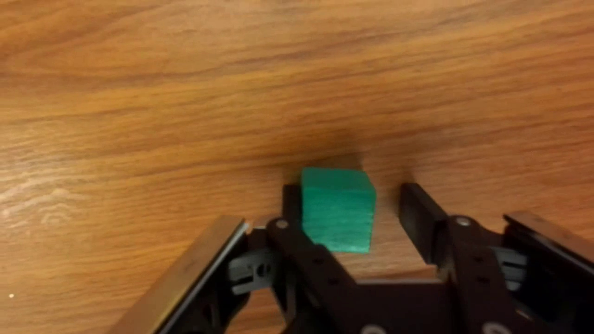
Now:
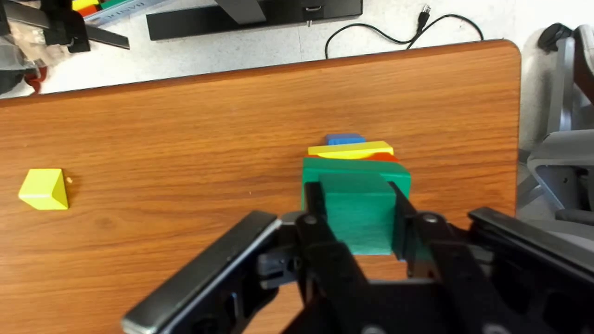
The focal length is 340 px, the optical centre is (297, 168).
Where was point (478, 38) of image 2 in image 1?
out of view
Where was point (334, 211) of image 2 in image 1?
moved
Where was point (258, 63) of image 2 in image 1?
out of view
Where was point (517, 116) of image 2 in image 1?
out of view
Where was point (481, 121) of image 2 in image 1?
out of view
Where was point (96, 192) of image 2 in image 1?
out of view
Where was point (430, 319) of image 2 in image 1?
on the gripper
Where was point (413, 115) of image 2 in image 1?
out of view
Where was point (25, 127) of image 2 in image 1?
out of view
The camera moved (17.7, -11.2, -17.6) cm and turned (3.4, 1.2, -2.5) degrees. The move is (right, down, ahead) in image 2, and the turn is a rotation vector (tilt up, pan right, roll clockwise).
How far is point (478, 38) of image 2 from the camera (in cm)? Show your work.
In image 1: out of view, so can't triangulate
Depth by eye ≈ 99.8 cm
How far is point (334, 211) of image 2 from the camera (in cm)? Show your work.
In image 1: it moved, so can't triangulate
Depth by eye ≈ 15.2 cm
